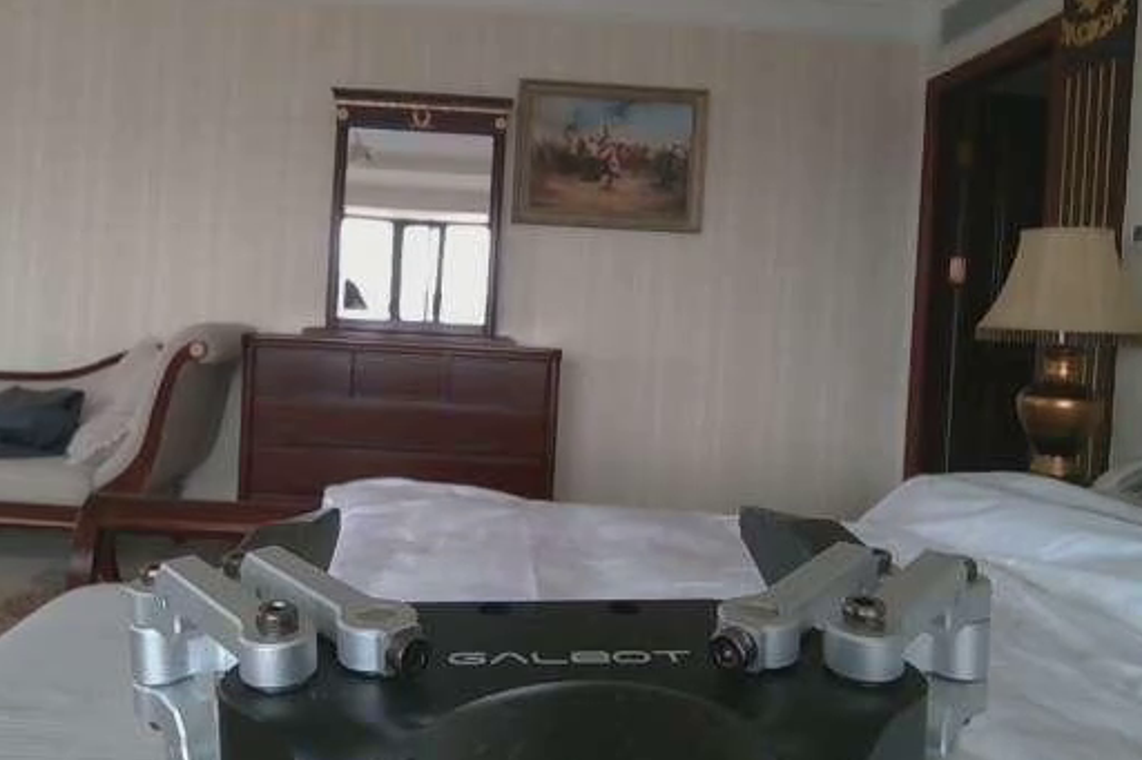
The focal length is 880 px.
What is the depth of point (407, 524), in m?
1.434
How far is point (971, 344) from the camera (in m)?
3.490
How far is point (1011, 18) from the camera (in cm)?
313.9
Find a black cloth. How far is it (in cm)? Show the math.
Position in the image: (23, 422)
Edge pixels: (13, 388), (13, 458)
Apparent span = 458 - 388 = 70 px
Physical span ≈ 25.1 cm
Depth = focal length × physical span / apparent span = 880 × 25.1 / 70 = 315.5 cm
